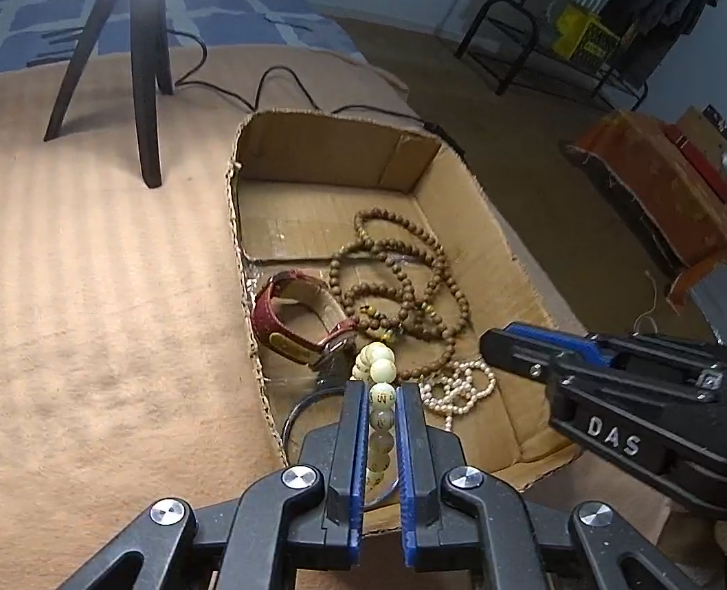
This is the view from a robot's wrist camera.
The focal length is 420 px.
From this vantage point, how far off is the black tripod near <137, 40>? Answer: The camera is 22.0 cm from the black tripod near <137, 40>.
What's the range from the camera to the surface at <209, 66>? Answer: I'd say 39.4 cm.
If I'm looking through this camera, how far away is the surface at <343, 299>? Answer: Roughly 27.1 cm.
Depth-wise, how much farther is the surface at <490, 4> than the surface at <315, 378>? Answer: Estimated 121.2 cm.
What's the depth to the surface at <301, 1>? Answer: Estimated at 65.3 cm.
